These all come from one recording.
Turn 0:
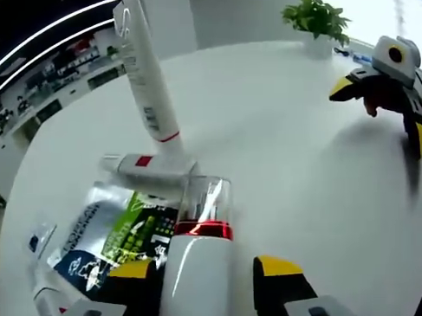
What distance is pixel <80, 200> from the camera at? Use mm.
187 millimetres.
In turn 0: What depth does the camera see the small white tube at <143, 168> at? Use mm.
172 millimetres.
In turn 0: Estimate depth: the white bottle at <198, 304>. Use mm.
69 millimetres.
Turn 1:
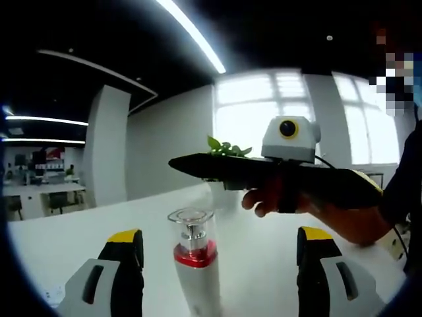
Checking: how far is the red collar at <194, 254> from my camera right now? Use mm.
108 millimetres.
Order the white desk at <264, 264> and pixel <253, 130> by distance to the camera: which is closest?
The white desk at <264, 264>.
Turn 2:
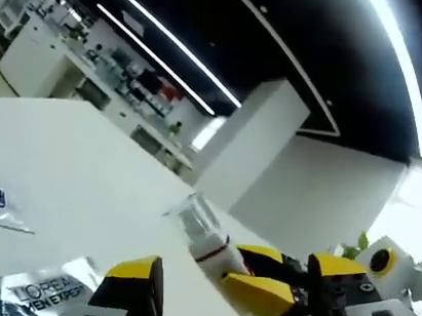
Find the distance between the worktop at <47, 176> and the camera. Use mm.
214 millimetres.
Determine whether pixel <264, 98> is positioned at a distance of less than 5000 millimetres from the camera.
Yep.
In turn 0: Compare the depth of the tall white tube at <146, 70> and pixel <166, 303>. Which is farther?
The tall white tube at <146, 70>.
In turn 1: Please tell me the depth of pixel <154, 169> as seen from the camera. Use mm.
2864 millimetres.
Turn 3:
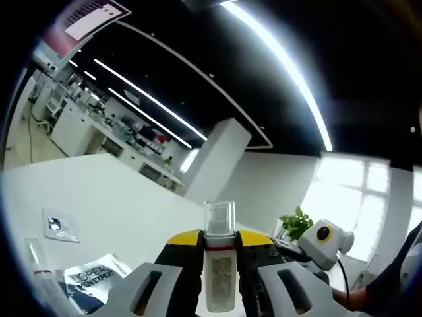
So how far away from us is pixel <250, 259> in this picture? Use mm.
71 millimetres.
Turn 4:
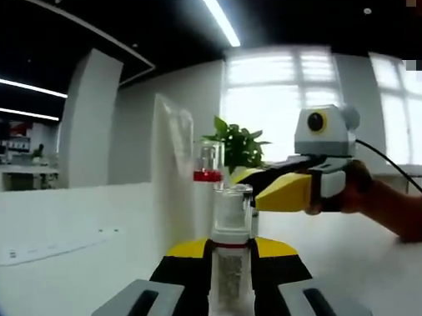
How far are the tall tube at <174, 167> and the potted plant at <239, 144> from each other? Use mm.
743 millimetres.
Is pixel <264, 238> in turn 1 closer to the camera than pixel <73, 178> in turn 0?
Nope.
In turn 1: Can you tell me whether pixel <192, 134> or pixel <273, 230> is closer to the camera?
Pixel <273, 230>.
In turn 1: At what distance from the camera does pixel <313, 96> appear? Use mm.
1744 millimetres.
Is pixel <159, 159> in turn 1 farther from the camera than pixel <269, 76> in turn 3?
Yep.
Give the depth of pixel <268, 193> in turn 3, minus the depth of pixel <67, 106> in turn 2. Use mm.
2528 millimetres.
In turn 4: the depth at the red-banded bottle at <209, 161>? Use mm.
216 millimetres.
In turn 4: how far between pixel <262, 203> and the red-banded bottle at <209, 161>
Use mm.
116 millimetres.
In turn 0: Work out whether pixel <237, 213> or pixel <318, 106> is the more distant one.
Pixel <318, 106>.
